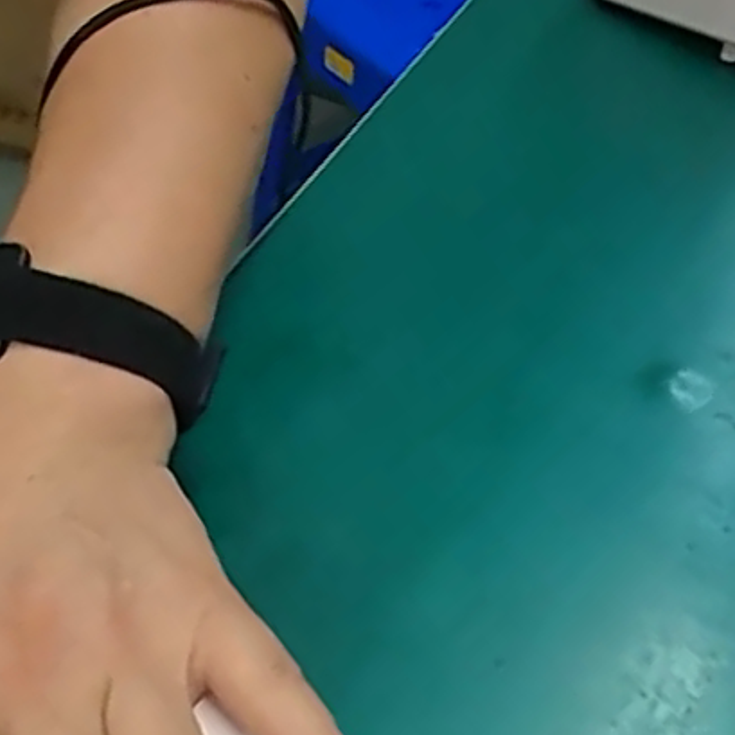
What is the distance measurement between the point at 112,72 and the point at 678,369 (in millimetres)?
223

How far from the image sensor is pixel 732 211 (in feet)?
1.53

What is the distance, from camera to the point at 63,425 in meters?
0.27

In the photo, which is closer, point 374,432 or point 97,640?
point 97,640

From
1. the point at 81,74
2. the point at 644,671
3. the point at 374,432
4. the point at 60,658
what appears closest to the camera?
the point at 60,658

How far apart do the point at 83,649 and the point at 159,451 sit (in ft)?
0.23

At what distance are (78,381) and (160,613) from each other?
70 millimetres

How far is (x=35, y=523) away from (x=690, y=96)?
415 mm

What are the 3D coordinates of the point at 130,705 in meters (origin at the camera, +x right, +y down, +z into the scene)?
(-0.051, 0.073, 0.221)

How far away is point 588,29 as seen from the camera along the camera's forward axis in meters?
0.56

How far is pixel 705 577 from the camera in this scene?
1.007 ft

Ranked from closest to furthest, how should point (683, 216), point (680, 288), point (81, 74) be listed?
point (81, 74), point (680, 288), point (683, 216)

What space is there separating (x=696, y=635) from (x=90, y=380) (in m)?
0.19

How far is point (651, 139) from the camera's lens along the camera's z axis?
515mm

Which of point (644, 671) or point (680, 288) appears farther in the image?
point (680, 288)

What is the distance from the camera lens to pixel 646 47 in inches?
21.28

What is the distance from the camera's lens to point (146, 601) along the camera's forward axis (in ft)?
0.79

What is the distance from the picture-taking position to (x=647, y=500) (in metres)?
0.33

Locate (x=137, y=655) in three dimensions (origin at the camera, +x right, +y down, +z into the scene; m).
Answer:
(-0.051, 0.064, 0.229)

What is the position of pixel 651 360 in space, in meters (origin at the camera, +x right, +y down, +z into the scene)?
(0.109, -0.003, 0.376)

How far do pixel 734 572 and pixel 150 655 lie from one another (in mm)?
180

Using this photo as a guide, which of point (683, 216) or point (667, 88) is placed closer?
point (683, 216)

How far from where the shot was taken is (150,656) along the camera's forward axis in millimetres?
230
